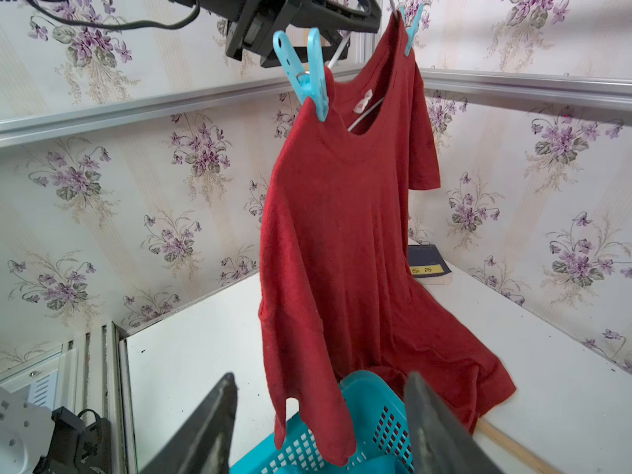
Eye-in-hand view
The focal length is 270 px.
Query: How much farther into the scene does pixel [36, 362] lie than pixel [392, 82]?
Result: Depth difference is 21.5 centimetres.
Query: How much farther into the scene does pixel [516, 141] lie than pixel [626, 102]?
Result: Depth difference is 14.6 centimetres.
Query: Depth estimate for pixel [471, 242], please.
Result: I'd estimate 63.3 centimetres.
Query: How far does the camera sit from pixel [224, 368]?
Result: I'd say 49.0 centimetres.
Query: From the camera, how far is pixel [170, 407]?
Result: Maybe 44.7 centimetres.
